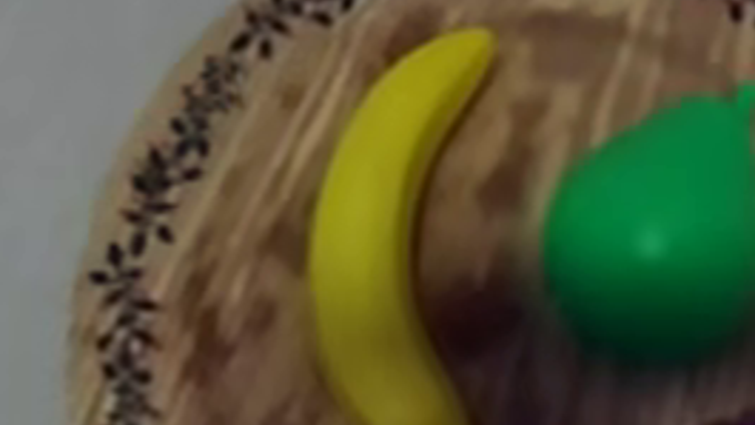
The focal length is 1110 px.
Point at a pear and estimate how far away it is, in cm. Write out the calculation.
Location: (656, 215)
Opposite edges: (651, 114), (656, 362)
Size in the image = sqrt((656 - 651)^2 + (362 - 114)^2) = 248 px
Physical size: about 7.2 cm
Depth = focal length * physical size / size in the image = 1110 * 7.2 / 248 = 32.2 cm
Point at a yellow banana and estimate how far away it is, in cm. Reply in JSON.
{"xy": [388, 380], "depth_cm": 32.3}
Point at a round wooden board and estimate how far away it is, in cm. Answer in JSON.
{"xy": [648, 7], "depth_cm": 36.0}
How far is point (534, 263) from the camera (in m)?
0.35
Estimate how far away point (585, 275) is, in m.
0.31
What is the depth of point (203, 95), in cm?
37.6
